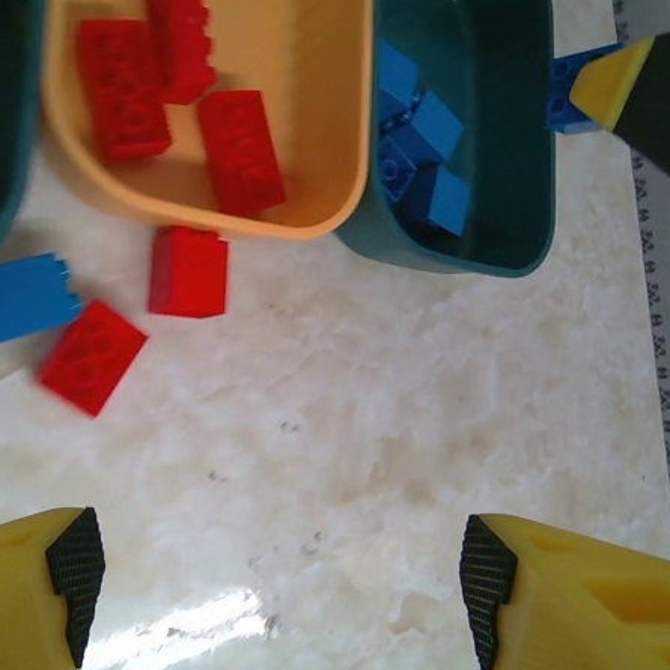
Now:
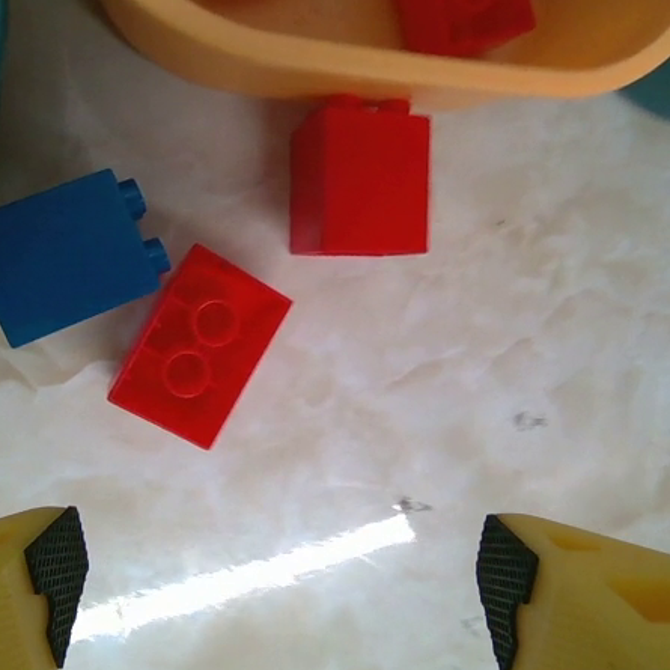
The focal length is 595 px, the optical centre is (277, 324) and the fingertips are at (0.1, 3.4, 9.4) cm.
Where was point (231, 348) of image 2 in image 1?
[110, 362]
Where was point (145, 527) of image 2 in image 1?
[42, 482]
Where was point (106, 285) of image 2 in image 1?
[46, 315]
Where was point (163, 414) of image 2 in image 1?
[69, 396]
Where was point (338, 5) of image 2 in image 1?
[180, 179]
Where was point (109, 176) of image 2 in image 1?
[51, 257]
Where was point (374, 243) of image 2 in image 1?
[196, 308]
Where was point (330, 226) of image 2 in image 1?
[171, 297]
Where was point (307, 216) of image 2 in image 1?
[159, 290]
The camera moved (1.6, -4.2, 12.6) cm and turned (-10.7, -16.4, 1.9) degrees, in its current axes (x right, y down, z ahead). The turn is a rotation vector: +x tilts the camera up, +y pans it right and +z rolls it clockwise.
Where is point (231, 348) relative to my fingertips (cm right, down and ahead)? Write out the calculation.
Same point in image 1: (110, 362)
Lens distortion: small
Without the rotation = (110, 362) rotated by (10.7, 16.4, -1.9) degrees = (284, 253)
Parallax in y = 253 − 348 = -95 px
Pixels from centre = 253 − 324 = -71 px
Depth = (focal length × move down − pixels from centre × move ahead) ÷ parallax = (595 × (-4.2) − (-71) × 12.6) ÷ (-95) = (-2499 − (-894.6)) ÷ (-95) = -1604.4 ÷ (-95) = 16.9 cm
Right of the camera = (x − centre x) × depth ÷ focal length = (231 − 277) × 16.9 ÷ 595 = -1.3 cm
Down from the camera = (y − centre y) × depth ÷ focal length = (348 − 324) × 16.9 ÷ 595 = 0.7 cm
Offset = (right, down, depth) − fingertips = (-1.3, 0.7, 16.9) − (0.1, 3.4, 9.4) = (-1.4, -2.7, 7.5) cm
Would the fingertips close on that exact spot? no
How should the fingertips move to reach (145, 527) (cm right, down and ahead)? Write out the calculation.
Same point in image 1: (42, 482)
Lens distortion: small
Without the rotation = (42, 482) rotated by (10.7, 16.4, -1.9) degrees = (231, 365)
Parallax in y = 365 − 527 = -162 px
Pixels from centre = 365 − 324 = 41 px
Depth = (focal length × move down − pixels from centre × move ahead) ÷ parallax = (595 × (-4.2) − 41 × 12.6) ÷ (-162) = (-2499 − 516.6) ÷ (-162) = -3015.6 ÷ (-162) = 18.6 cm
Right of the camera = (x − centre x) × depth ÷ focal length = (145 − 277) × 18.6 ÷ 595 = -4.1 cm
Down from the camera = (y − centre y) × depth ÷ focal length = (527 − 324) × 18.6 ÷ 595 = 6.3 cm
Offset = (right, down, depth) − fingertips = (-4.1, 6.3, 18.6) − (0.1, 3.4, 9.4) = (-4.2, 2.9, 9.2) cm
Would the fingertips close on that exact spot? no
